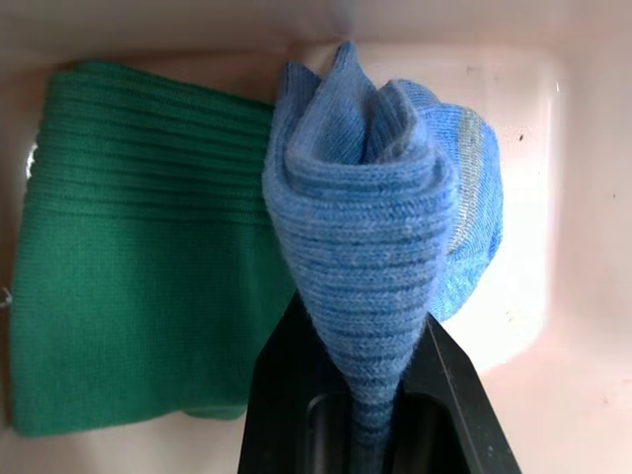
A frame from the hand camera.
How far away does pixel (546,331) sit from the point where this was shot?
19.6cm.

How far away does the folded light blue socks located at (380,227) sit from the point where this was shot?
5.3cm.

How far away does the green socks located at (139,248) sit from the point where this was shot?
8.8cm.

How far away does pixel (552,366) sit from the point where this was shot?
18.8cm.

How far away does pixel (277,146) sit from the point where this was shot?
6.7cm.

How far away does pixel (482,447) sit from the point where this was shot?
5.3cm.

